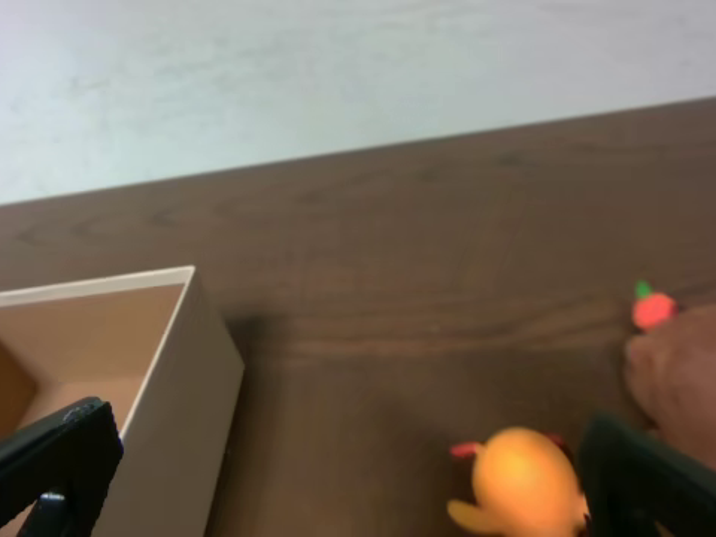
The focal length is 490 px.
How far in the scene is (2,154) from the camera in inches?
25.73

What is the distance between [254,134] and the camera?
617 mm

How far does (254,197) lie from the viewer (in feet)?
1.875

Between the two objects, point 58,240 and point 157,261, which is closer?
point 157,261

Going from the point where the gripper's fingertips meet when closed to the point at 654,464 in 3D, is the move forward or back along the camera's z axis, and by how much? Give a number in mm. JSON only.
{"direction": "back", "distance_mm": 21}

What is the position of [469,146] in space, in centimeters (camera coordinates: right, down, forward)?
(13.0, -14.3, 57.1)

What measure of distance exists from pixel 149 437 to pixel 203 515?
77 mm

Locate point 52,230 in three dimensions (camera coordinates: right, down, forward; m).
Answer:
(-0.395, -0.049, 0.607)

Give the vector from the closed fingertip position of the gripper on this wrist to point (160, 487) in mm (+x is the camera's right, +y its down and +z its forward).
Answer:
(-92, 72, 136)

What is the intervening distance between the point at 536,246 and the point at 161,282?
0.297m

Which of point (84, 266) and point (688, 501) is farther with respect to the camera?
point (84, 266)

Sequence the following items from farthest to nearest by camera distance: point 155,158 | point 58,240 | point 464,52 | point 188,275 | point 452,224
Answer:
point 155,158, point 58,240, point 464,52, point 452,224, point 188,275

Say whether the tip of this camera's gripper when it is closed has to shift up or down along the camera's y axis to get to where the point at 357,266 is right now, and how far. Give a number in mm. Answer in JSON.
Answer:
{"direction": "up", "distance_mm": 37}

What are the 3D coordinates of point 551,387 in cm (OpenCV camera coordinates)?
(12.1, 7.4, 30.7)

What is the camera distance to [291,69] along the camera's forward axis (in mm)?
561

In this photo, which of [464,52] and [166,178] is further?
[166,178]

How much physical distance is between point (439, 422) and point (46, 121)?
2.066 feet

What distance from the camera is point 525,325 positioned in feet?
1.143

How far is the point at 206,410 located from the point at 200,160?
44.1 cm

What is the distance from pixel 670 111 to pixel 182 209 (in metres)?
0.573

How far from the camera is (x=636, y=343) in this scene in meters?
0.267

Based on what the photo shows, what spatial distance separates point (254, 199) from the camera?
56.8cm

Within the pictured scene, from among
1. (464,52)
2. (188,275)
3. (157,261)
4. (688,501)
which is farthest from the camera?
(464,52)

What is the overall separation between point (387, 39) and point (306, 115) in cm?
13.1

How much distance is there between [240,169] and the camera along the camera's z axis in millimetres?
643

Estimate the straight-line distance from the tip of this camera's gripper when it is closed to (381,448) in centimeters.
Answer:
21.5

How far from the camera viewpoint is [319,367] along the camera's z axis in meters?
0.353
